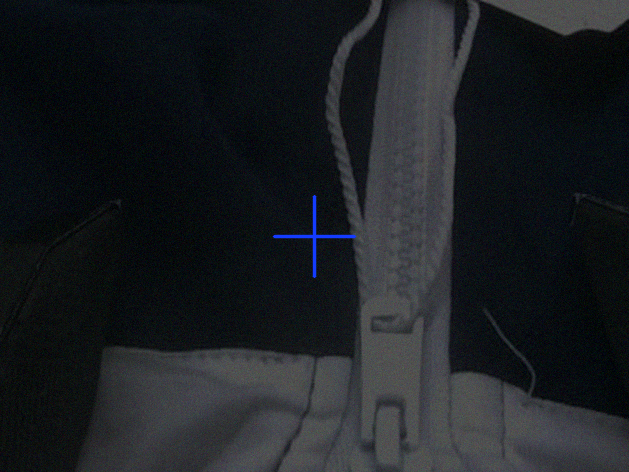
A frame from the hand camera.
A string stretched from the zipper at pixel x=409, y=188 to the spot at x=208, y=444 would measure 4.9 centimetres.
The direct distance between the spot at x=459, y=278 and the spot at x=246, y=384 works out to 3.6 centimetres.
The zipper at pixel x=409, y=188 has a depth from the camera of 10.6 centimetres.
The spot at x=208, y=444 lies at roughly 9.2 centimetres from the camera.
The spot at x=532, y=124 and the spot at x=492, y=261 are 2.6 centimetres apart.
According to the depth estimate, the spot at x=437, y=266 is 10.2 centimetres from the camera.
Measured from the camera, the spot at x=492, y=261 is 10.6 centimetres away.
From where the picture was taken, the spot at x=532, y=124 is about 11.3 centimetres away.
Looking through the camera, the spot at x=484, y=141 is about 11.1 centimetres away.
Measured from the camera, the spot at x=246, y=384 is 9.5 centimetres away.
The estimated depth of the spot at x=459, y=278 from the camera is 10.4 centimetres.
